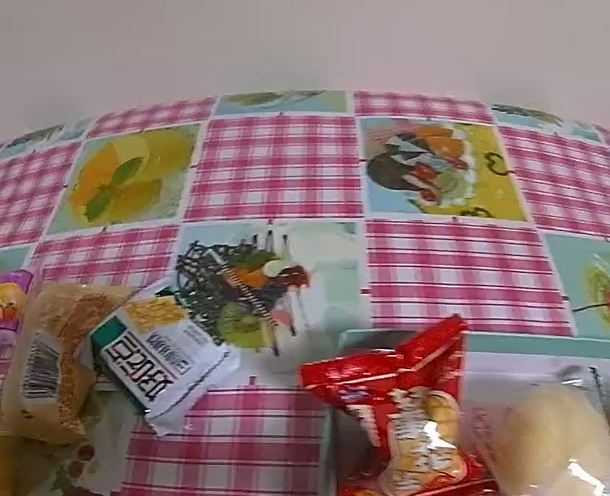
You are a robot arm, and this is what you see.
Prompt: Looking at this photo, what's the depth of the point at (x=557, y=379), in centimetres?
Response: roughly 20.9 cm

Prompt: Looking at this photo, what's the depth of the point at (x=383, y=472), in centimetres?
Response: roughly 15.3 cm

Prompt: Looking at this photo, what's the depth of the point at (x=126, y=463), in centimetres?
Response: roughly 19.2 cm

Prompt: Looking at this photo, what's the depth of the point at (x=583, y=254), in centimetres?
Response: roughly 27.9 cm

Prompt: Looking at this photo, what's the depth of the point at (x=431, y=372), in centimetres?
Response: roughly 16.8 cm

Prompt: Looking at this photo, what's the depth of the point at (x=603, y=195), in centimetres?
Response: roughly 32.8 cm

